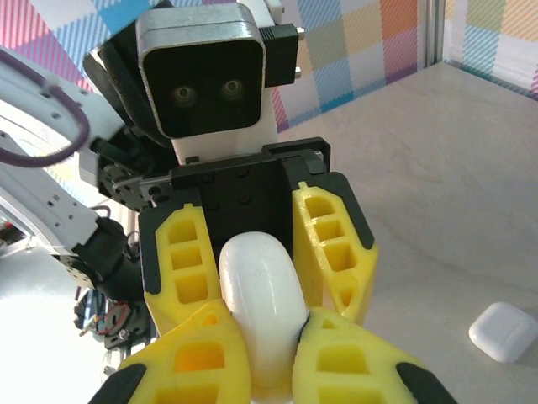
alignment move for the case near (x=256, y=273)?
left by 0.4 cm, up by 2.0 cm
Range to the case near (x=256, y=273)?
8.3 cm
